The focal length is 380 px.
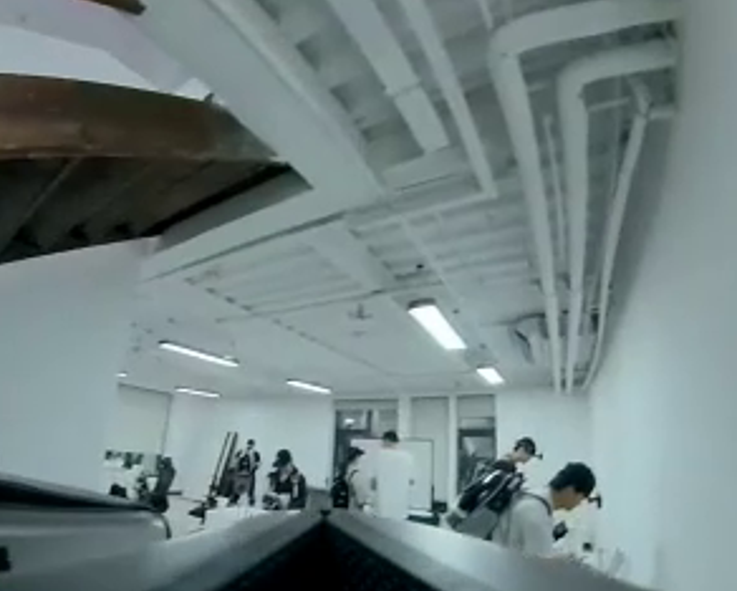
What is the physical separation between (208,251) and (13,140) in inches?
59.68

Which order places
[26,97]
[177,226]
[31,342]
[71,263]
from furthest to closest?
[177,226], [71,263], [31,342], [26,97]

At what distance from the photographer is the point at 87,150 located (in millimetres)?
733

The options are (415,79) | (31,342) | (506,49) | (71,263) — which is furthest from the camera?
(71,263)

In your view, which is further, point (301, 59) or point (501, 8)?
point (301, 59)

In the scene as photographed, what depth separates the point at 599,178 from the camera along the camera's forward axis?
1.68m

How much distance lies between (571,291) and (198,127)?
207.9cm

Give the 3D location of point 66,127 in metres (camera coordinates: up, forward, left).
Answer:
(0.393, 0.679, 0.662)

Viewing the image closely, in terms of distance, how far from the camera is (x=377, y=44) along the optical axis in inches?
37.81

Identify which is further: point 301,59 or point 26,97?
point 301,59

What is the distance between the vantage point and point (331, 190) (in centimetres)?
162.2

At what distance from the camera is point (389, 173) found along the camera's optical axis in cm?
161.3

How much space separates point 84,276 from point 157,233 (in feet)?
1.67

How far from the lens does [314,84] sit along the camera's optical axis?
49.06 inches

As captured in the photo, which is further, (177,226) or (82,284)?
(177,226)

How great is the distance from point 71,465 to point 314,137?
2032mm

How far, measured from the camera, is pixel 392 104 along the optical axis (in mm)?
1469

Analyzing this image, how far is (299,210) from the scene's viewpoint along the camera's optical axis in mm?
1750

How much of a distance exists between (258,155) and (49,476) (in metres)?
1.90

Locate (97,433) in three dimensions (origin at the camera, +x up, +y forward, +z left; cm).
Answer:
(-74.8, 173.2, 150.0)

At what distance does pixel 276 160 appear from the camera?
1.40 metres

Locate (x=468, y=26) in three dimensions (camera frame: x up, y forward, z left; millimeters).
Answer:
(883, 1125, -337)

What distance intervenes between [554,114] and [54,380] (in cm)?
246.7
